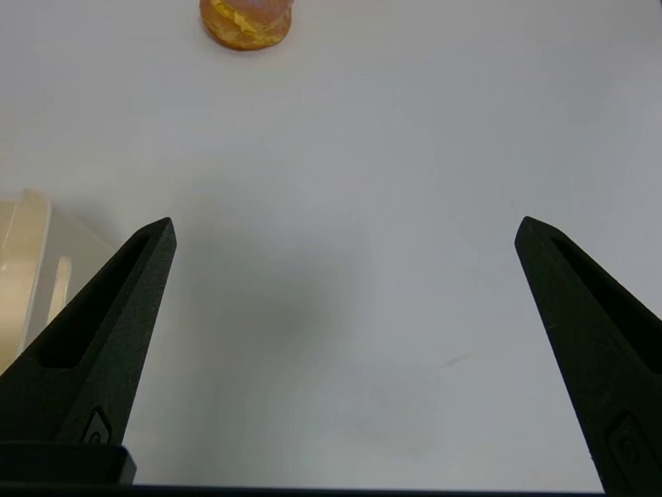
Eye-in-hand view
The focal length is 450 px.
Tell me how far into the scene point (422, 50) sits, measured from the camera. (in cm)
39.7
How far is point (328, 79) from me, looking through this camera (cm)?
38.4
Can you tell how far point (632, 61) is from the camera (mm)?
400
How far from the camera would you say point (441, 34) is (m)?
0.403
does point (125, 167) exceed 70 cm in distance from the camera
no
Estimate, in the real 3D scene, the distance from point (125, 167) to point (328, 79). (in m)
0.184
